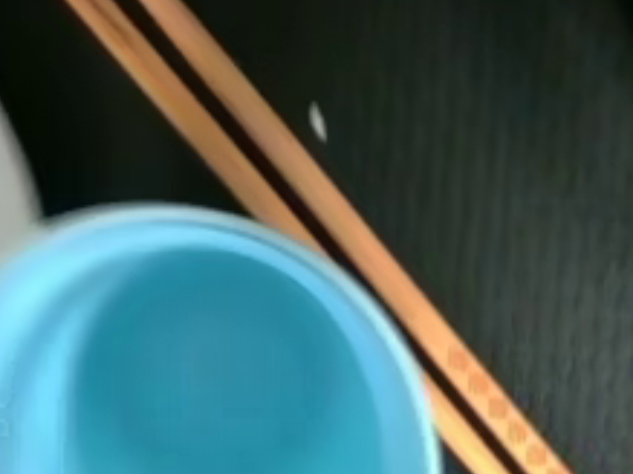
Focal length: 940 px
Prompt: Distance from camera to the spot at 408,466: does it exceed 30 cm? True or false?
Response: false

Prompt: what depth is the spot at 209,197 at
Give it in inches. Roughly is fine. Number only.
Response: 8

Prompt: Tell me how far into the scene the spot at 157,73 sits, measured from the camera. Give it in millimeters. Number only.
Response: 207

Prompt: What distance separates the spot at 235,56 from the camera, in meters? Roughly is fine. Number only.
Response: 0.21

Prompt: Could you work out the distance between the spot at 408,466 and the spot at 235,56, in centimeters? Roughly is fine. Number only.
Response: 11

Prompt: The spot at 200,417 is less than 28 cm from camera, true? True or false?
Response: true

